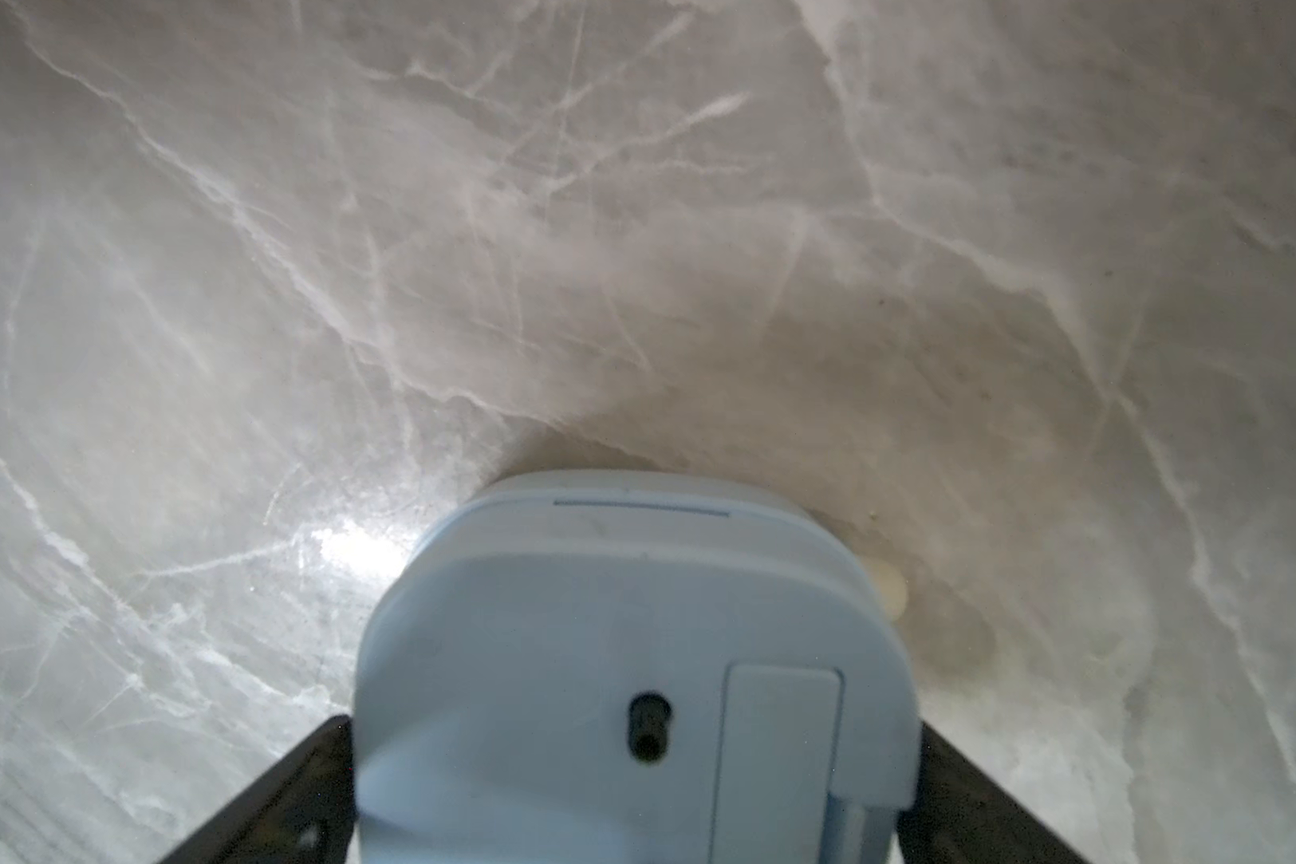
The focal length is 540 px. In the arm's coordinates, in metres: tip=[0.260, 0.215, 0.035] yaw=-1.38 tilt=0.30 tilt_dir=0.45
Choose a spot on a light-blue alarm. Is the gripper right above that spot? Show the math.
Light-blue alarm: pixel (562, 627)
Spot straight below the gripper: (624, 748)
Offset right in the picture ≈ -0.008 m
Offset up in the picture ≈ 0.027 m
Picture right, in the arm's axes = (cos(yaw), sin(yaw)) = (cos(-1.38), sin(-1.38)) = (0.190, -0.982)
Picture up, in the arm's axes = (-sin(yaw), cos(yaw)) = (0.982, 0.190)
Move = offset right × picture right + offset up × picture up = -0.008 × (0.190, -0.982) + 0.027 × (0.982, 0.190) = (0.025, 0.013) m
Goal = tip + move = (0.260, 0.215) + (0.025, 0.013) = (0.285, 0.228) m
Length of the move = √(0.025² + 0.013²) = 0.028 m
Lined up (within 0.02 m)? 0.028 ≥ 0.02, so no
